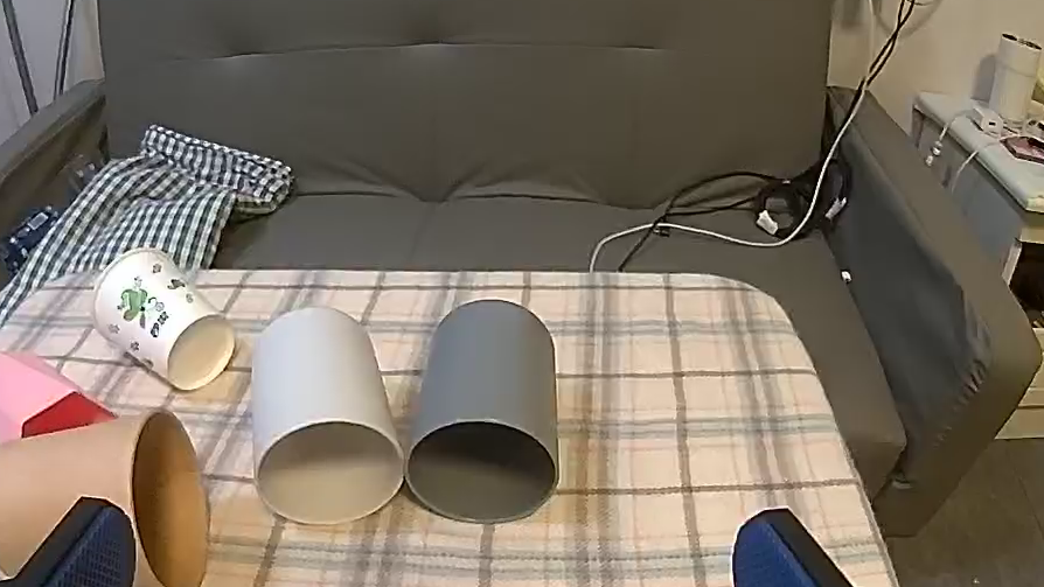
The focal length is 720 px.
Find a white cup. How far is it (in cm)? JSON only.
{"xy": [322, 416], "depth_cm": 30.4}
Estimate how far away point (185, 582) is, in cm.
29.4
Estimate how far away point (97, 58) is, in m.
1.173
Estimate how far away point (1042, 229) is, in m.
0.693
